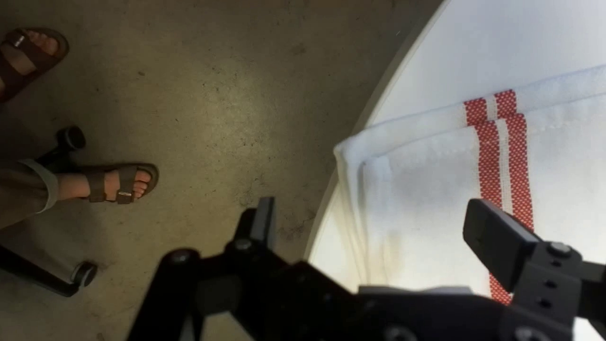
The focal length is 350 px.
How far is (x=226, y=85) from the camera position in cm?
92.3

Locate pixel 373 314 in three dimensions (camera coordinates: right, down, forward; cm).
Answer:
(1.6, 3.2, 7.8)

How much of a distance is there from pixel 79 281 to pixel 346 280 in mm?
1113

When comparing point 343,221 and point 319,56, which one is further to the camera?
point 319,56

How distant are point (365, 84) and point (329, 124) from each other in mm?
140

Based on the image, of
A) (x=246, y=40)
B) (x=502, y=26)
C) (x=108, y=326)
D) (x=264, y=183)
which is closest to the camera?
(x=502, y=26)

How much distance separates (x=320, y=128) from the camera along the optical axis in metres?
0.945

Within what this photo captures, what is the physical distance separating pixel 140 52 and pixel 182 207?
1.444ft

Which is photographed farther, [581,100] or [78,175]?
[78,175]

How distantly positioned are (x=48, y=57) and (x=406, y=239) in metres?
1.043

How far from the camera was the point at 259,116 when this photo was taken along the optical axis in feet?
3.086

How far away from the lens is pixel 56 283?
0.993 m

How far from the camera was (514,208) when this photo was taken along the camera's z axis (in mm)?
194

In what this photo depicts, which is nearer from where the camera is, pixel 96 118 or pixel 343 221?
pixel 343 221

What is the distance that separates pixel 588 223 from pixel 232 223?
0.925 meters

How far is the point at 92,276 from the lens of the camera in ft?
3.537

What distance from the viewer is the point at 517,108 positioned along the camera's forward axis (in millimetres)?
181

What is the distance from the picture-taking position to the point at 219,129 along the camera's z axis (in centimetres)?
95.6

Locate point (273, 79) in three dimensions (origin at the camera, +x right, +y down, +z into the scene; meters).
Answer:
(-0.076, -0.238, 0.912)

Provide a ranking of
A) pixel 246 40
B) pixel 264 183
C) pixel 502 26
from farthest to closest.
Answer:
1. pixel 264 183
2. pixel 246 40
3. pixel 502 26

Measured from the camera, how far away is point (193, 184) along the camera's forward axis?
3.300 ft

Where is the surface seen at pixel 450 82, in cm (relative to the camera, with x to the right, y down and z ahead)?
(7.7, -4.5, 18.0)
